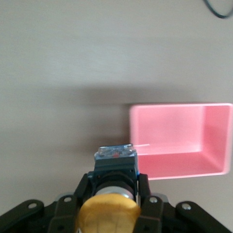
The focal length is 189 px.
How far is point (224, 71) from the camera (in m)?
0.327
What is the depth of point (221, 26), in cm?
31.2
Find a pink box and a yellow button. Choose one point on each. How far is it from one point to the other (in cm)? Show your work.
Pink box: at (176, 131), depth ≈ 33.6 cm
Yellow button: at (109, 214), depth ≈ 10.1 cm
Offset across the image ≈ 9.9 cm
Depth offset = 33.6 − 10.1 = 23.5 cm
Straight-line distance = √(offset across the image² + depth offset²) = √(9.9² + 23.5²) = 25.5 cm
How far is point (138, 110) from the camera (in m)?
0.319
